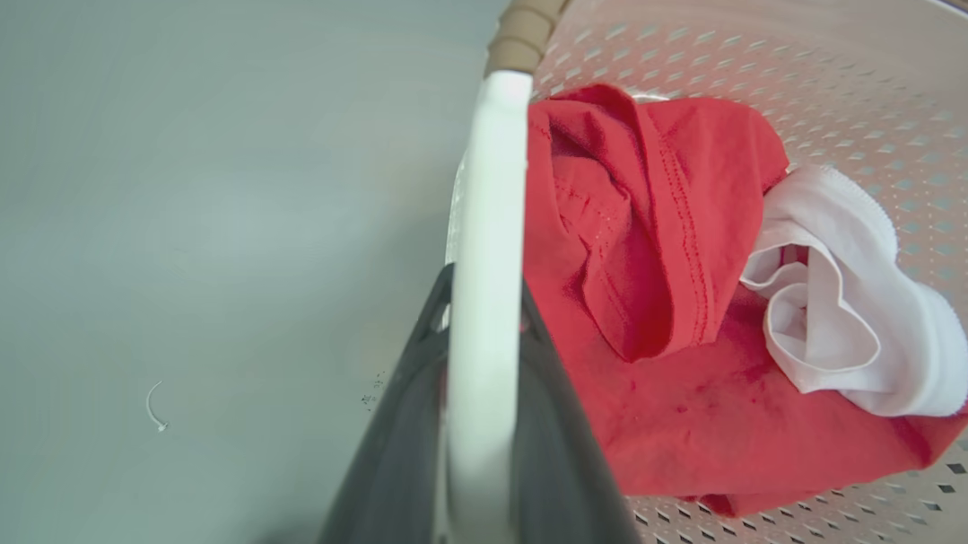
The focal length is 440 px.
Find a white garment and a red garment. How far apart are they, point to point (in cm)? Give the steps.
White garment: at (864, 332), depth ≈ 17.4 cm
Red garment: at (652, 175), depth ≈ 16.9 cm
Gap across the image ≈ 11.0 cm
Depth gap = 17.4 - 16.9 = 0.5 cm
Straight-line distance = √(gap across the image² + depth gap²) = √(11.0² + 0.5²) = 11.0 cm
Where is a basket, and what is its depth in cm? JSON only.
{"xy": [824, 20], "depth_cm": 15.4}
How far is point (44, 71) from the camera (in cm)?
32.4
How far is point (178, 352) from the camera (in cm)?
34.4
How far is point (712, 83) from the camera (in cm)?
19.3
